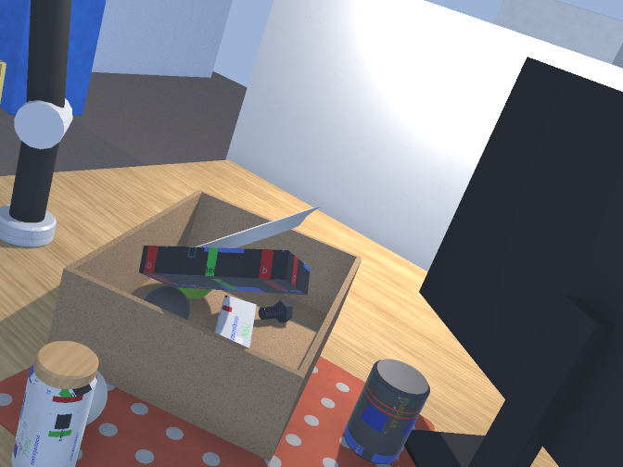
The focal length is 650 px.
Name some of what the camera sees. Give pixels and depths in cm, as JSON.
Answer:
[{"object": "jar", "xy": [56, 406], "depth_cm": 56.0}, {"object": "bolt", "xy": [277, 311], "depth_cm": 100.3}, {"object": "can", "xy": [386, 410], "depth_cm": 76.4}, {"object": "plate", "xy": [260, 231], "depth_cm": 86.0}]

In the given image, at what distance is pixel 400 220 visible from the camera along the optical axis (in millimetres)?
1472

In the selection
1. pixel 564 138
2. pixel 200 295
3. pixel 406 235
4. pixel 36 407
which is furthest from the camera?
pixel 406 235

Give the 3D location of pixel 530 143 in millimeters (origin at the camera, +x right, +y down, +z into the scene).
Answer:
(284, -117, 852)

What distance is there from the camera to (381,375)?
0.770m

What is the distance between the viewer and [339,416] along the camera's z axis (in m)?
0.857

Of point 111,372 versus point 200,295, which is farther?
point 200,295

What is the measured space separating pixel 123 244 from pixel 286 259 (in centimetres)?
24.4

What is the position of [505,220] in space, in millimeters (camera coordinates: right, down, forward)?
(257, -17, 869)

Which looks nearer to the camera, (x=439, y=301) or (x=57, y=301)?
(x=57, y=301)

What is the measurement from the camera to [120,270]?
0.868 m

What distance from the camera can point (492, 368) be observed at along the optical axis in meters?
0.839

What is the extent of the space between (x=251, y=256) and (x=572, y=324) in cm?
35.9

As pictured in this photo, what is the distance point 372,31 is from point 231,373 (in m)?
0.978

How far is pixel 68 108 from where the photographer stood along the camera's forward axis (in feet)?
3.119

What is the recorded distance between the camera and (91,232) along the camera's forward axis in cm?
108.8

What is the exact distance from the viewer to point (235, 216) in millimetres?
1086

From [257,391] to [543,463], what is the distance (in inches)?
18.36
